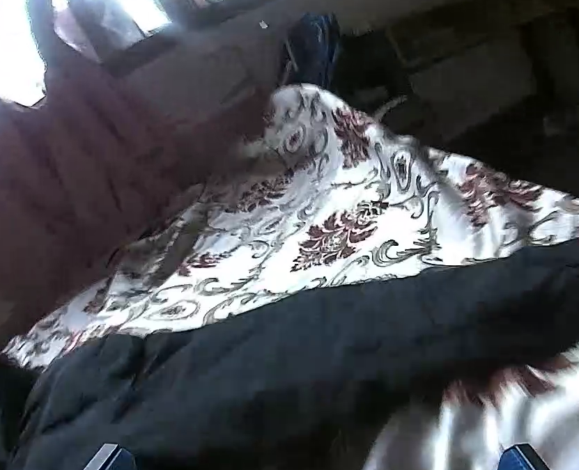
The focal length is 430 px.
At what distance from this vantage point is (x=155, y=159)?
1.24 metres

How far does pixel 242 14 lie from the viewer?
1305 millimetres

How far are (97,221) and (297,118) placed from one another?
2.160ft

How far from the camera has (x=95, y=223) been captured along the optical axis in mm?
1203

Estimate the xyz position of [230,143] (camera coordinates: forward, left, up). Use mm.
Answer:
(1336, 188, 297)

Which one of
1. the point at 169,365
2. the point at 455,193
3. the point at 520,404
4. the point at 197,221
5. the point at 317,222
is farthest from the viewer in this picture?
the point at 197,221

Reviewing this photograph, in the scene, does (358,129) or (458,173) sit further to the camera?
(358,129)

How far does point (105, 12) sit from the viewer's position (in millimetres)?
1197

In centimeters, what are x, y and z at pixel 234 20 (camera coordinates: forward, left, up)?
(129.9, 19.0, 73.0)

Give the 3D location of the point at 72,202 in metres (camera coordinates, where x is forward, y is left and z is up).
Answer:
(1.178, 0.656, 0.123)

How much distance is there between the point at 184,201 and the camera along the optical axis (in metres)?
1.27

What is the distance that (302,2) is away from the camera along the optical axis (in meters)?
1.36

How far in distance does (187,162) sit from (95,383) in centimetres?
95.5

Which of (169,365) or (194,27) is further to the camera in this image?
(194,27)

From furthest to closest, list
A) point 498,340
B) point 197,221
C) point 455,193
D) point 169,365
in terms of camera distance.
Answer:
point 197,221, point 455,193, point 169,365, point 498,340

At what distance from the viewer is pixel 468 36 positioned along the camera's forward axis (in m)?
1.17

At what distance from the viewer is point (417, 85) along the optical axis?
47.86 inches

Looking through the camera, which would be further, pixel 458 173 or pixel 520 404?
pixel 458 173

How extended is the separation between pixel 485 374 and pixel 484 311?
0.195 feet

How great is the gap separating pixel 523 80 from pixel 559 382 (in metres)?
1.81

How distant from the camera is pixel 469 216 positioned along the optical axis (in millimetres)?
566

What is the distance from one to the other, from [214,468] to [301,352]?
0.13m

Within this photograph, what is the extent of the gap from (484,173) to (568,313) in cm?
39.4
